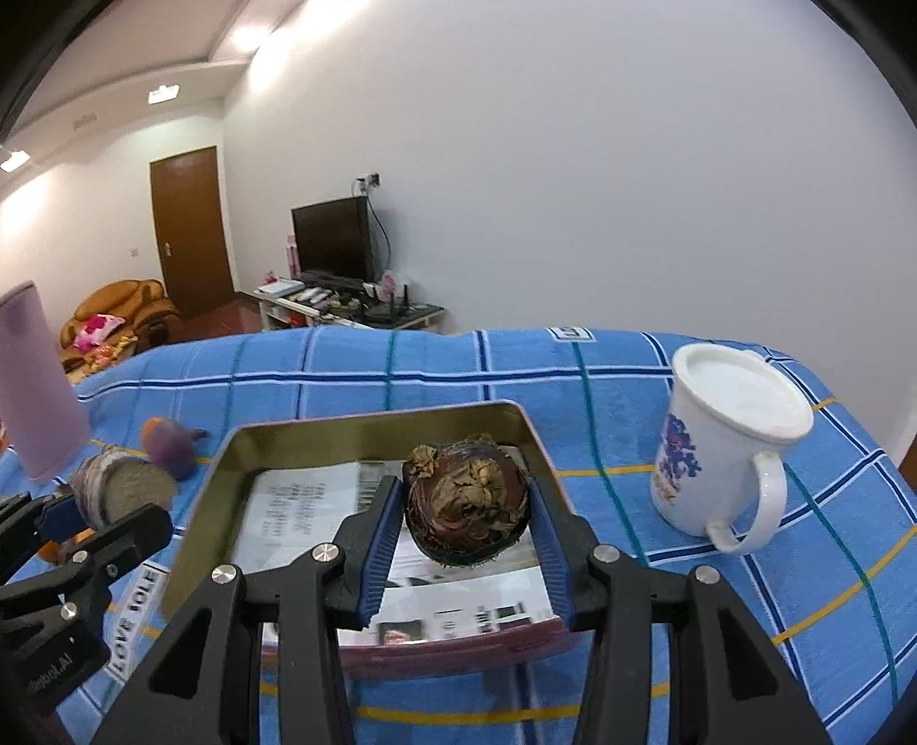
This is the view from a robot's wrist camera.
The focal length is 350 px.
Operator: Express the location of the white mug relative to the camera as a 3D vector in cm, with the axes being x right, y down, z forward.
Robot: 13.1, 2.7, 14.1
